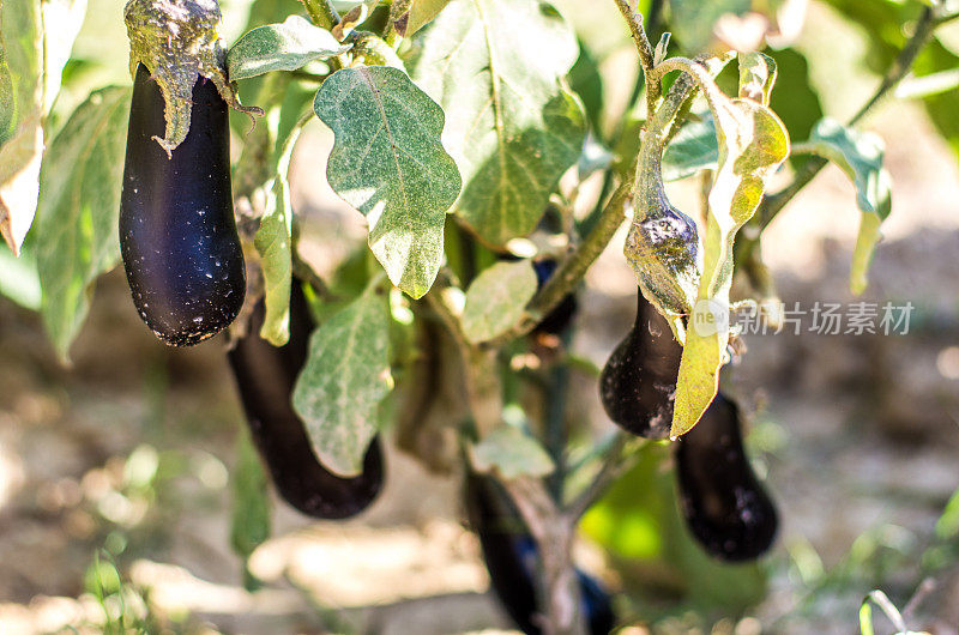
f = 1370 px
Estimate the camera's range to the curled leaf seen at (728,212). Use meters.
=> about 0.685m
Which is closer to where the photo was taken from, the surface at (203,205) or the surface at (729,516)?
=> the surface at (203,205)
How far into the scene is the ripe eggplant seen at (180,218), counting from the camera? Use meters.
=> about 0.764m
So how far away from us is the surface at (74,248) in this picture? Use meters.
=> about 0.952m
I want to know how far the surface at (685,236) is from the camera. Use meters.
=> about 0.725m
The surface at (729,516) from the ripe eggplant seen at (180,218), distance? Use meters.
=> about 0.486m
